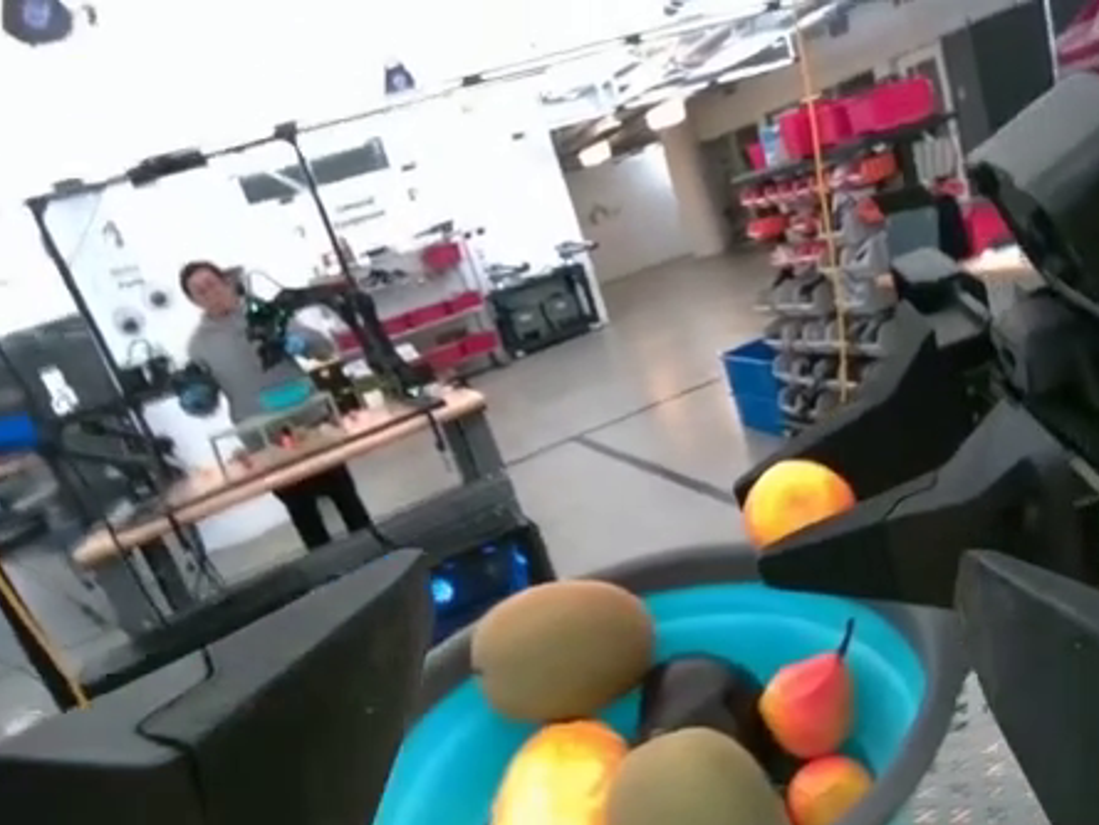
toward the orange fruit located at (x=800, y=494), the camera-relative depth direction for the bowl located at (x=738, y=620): closer
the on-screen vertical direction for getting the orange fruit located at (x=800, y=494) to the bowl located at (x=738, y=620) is down
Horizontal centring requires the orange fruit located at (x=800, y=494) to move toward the left.
